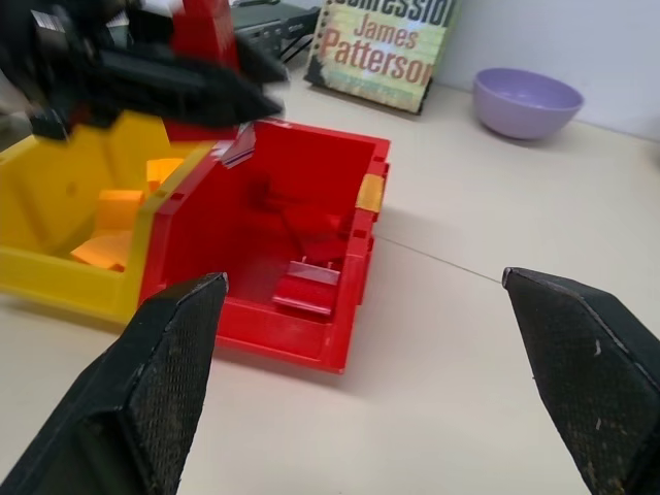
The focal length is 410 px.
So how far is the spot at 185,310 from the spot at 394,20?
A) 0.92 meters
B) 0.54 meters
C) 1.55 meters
B

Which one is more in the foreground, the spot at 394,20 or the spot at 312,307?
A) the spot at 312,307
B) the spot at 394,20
A

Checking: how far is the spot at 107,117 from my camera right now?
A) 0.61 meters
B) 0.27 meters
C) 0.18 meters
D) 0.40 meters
C

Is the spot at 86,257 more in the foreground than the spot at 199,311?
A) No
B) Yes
A

